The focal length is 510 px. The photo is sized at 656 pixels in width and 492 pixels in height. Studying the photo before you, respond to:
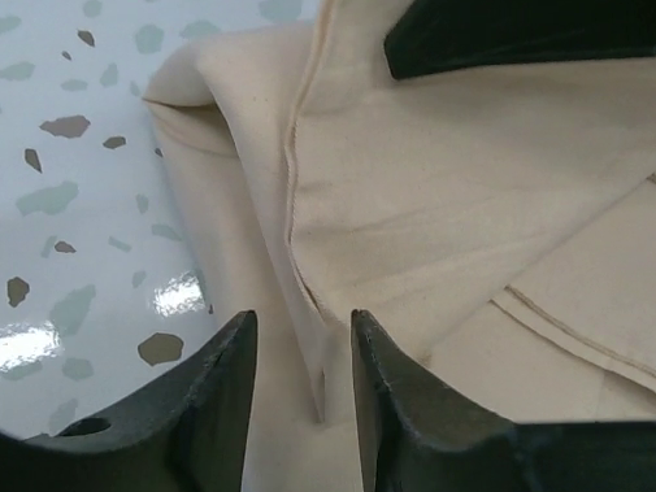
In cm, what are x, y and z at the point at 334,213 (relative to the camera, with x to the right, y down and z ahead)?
(0.2, -1.1, 17.3)

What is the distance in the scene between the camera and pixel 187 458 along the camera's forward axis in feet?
0.24

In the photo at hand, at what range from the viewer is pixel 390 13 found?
152 mm

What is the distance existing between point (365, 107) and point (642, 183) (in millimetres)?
175

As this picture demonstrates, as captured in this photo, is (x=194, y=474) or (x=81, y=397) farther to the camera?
(x=81, y=397)

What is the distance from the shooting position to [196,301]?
0.23 meters

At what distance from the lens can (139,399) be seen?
0.284 feet

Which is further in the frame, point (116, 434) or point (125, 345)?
point (125, 345)

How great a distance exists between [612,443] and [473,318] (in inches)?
7.83

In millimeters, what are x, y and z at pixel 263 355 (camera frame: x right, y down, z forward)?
(-25, 42, 195)

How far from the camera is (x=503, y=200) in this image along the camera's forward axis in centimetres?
20.7

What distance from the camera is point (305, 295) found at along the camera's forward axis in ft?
0.55

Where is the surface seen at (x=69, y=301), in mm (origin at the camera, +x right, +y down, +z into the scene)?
(-112, 24, 219)

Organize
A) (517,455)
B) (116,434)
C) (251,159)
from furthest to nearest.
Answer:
(251,159), (116,434), (517,455)

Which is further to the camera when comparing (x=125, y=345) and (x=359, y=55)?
(x=125, y=345)

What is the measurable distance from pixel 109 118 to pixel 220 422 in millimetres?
198

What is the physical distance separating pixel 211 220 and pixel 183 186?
25mm

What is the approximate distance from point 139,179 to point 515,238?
0.17 meters

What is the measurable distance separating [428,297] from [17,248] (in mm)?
175

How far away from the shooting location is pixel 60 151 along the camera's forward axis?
23.4cm

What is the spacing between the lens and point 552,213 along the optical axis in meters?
0.22

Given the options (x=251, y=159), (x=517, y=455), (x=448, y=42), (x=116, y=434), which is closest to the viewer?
(x=517, y=455)

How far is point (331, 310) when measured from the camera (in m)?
0.17
